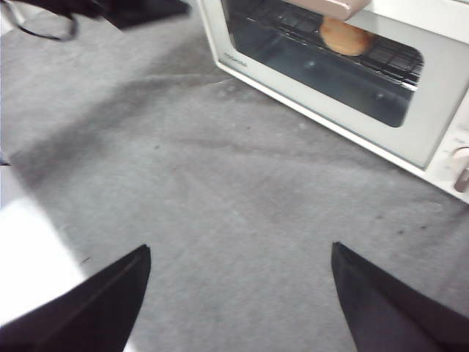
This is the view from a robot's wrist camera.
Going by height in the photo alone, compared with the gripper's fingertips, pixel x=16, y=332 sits lower.
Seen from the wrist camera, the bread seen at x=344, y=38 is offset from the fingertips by 4.1 in right.
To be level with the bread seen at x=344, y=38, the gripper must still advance 9.9 in.
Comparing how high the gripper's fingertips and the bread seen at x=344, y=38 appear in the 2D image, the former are lower.
